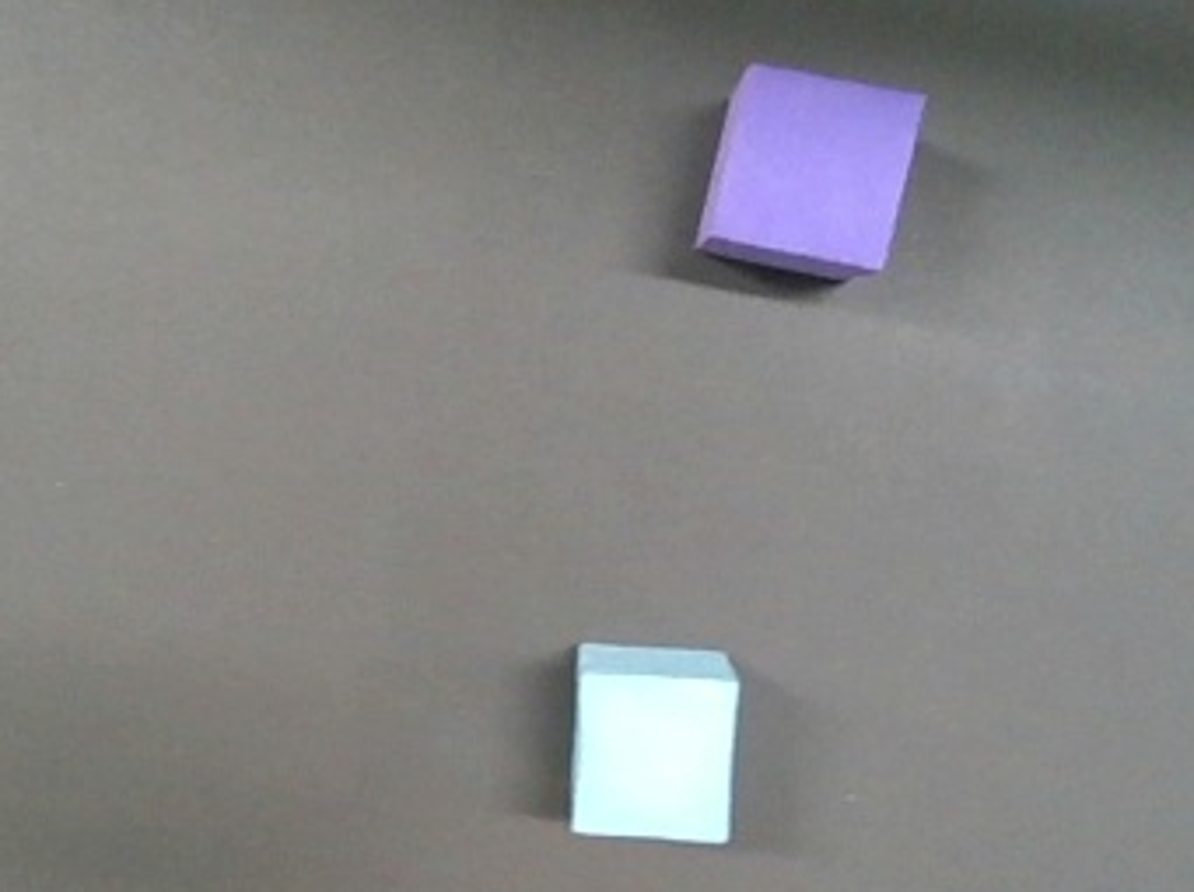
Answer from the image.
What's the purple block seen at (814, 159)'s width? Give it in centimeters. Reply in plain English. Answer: The breadth of the purple block seen at (814, 159) is about 6.4 cm.
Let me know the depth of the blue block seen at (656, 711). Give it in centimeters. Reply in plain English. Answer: In this image, the depth of the blue block seen at (656, 711) is roughly 49.5 cm.
